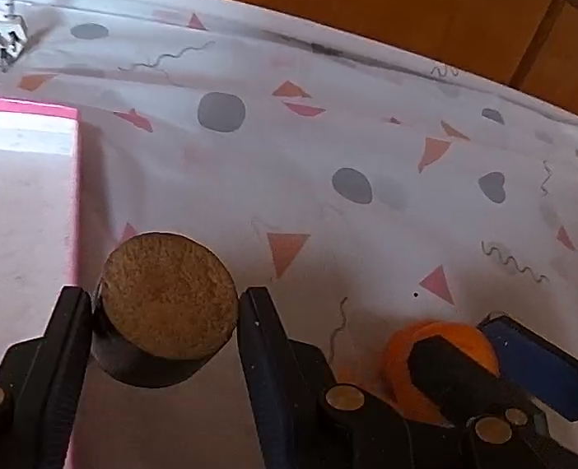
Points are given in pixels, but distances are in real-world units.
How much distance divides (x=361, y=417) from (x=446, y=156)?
0.322 meters

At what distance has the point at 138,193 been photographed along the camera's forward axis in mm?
256

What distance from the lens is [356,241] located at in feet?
0.997

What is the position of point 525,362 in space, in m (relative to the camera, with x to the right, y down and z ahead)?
(0.089, 0.048, 0.168)

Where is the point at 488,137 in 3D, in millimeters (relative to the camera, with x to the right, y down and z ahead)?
(197, -85, 458)

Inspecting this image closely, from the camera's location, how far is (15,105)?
222mm

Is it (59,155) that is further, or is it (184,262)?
(59,155)

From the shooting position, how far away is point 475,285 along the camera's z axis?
0.321 meters

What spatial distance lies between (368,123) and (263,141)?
0.082m

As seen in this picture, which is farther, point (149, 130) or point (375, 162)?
point (375, 162)

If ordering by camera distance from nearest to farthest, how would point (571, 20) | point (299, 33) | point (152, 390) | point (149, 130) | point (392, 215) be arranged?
point (152, 390) → point (149, 130) → point (392, 215) → point (299, 33) → point (571, 20)

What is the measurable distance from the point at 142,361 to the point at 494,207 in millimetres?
343

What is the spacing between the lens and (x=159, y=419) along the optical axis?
18.3 centimetres

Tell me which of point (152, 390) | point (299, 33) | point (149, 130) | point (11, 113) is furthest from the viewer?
point (299, 33)

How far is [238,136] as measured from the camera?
31.9 cm

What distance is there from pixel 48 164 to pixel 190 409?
145 mm

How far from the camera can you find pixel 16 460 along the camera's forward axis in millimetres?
65

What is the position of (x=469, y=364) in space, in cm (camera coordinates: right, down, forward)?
(5.7, 4.1, 14.7)

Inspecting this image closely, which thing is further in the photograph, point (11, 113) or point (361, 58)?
point (361, 58)

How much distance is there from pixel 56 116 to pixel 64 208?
4.9cm

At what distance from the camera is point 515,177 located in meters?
0.403

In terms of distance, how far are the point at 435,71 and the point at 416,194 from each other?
183 mm

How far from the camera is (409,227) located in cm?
33.4
